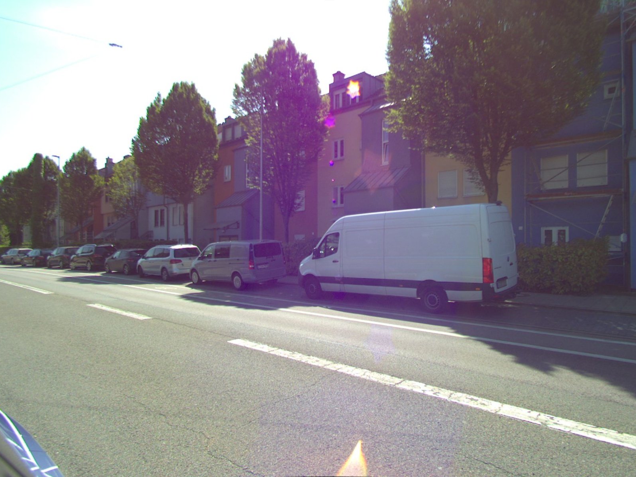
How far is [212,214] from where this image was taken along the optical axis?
33.2m

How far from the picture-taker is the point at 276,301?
1228 cm

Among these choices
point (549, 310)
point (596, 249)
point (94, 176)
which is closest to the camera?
point (549, 310)

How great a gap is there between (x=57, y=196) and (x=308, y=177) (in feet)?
132

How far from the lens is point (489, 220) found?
887 cm

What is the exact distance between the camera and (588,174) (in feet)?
47.3

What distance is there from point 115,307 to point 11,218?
53278mm

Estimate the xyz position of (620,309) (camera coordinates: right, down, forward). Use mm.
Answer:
(6992, 1607, 8929)

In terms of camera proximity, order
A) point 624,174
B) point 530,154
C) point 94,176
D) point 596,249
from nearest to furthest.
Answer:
point 596,249, point 624,174, point 530,154, point 94,176

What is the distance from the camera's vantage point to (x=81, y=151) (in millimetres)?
41376

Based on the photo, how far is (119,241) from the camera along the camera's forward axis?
1424 inches

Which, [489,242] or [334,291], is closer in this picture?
[489,242]

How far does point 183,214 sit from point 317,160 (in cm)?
1731

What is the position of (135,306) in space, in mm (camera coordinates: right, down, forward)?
(-4557, 1645, 10093)

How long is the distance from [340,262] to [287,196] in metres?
10.8

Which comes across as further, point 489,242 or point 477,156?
point 477,156

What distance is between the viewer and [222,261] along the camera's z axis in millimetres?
16397

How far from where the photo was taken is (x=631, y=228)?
12724mm

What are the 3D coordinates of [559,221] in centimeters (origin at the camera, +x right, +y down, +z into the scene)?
(936, -66, 1507)

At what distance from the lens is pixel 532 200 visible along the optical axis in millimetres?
15092

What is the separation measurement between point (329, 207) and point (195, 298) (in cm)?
1222

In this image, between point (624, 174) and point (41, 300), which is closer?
point (41, 300)

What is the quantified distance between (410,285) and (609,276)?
20.5 feet
